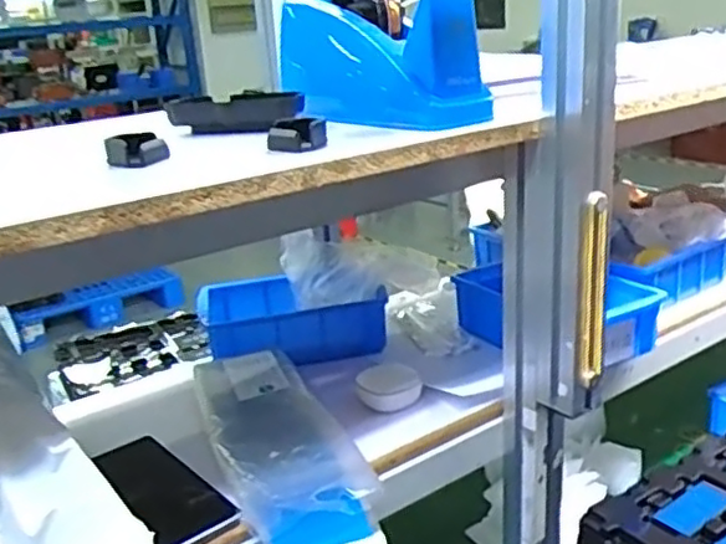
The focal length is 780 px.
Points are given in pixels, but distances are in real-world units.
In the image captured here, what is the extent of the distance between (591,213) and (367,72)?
15.13 inches

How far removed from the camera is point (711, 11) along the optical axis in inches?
68.39

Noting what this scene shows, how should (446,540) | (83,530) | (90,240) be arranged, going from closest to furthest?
1. (90,240)
2. (83,530)
3. (446,540)

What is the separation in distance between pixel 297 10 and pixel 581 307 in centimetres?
41.3

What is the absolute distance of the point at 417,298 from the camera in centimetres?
100.9

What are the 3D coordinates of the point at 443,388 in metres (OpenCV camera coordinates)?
(0.076, 0.110, 0.735)

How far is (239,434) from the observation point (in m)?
0.676

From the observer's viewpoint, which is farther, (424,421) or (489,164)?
(424,421)

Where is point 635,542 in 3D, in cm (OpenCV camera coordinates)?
(22.7, 22.5, 64.5)

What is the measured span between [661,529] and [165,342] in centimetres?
75.8

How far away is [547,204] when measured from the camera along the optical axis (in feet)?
2.077

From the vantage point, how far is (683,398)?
4.770ft

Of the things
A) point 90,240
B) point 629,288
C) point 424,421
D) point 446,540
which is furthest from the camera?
point 446,540

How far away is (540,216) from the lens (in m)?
0.640

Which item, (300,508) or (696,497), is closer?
(300,508)

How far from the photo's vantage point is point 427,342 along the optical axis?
34.48 inches

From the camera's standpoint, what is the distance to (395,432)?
2.282ft

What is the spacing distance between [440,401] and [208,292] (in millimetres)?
332

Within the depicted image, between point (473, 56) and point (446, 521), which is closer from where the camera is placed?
point (473, 56)

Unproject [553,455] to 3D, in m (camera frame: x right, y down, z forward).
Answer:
(0.176, 0.170, 0.718)

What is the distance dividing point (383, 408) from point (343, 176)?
0.283 metres

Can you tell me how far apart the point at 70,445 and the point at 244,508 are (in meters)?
0.157

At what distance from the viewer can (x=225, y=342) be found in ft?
2.739
